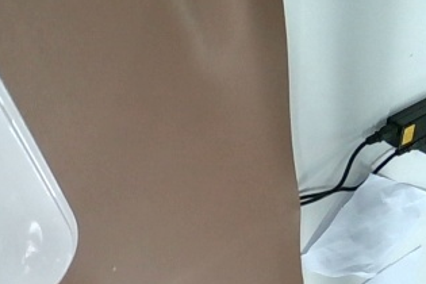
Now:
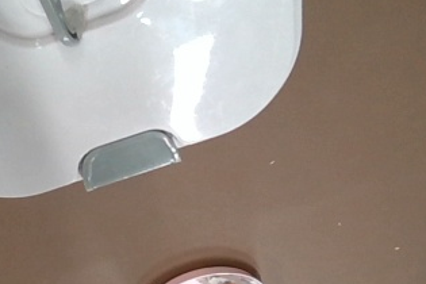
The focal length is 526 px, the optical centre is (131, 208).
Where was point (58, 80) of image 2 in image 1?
out of view
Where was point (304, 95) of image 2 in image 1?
[121, 213]
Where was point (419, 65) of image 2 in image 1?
[204, 168]
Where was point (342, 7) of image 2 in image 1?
[126, 146]
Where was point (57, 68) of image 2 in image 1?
out of view
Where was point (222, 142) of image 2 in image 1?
hidden
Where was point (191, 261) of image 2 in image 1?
out of view
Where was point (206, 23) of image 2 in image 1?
out of view
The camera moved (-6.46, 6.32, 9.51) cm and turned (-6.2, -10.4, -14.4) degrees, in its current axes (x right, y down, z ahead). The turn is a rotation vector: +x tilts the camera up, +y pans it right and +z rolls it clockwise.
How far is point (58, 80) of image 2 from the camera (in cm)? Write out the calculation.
Same point in image 1: out of view, so can't triangulate
Depth by eye ~ 28.7 cm
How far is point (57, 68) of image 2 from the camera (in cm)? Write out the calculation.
Same point in image 1: out of view, so can't triangulate
Depth by eye ~ 28.1 cm
